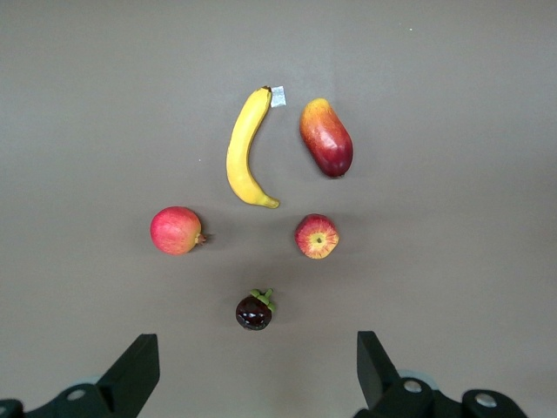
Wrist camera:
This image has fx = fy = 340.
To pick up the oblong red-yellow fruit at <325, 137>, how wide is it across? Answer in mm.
60 millimeters
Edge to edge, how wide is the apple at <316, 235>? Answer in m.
0.064 meters
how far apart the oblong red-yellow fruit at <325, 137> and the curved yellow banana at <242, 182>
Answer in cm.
14.6 centimeters
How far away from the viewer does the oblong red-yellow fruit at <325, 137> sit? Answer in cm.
49.2 centimeters
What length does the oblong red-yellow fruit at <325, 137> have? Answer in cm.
11.6 centimeters
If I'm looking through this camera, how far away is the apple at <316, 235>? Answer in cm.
51.5 centimeters
